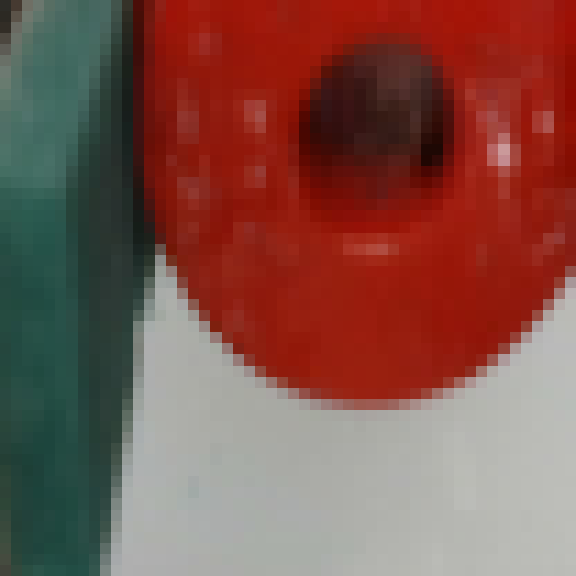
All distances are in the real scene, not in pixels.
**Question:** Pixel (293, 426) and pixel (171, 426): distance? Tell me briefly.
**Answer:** ~5.0cm

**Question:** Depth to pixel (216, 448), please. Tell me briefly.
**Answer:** Close to 34.9cm.

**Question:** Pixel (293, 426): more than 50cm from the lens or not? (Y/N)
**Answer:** N.

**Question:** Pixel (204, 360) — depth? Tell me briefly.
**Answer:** Close to 33.4cm.

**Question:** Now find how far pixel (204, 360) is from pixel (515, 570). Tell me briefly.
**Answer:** 18.9cm or so.

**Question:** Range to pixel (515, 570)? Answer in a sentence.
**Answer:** The depth is 39.1cm.

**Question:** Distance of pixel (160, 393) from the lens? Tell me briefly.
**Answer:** Depth: 33.7cm.

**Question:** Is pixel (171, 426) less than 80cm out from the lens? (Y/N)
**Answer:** Y.

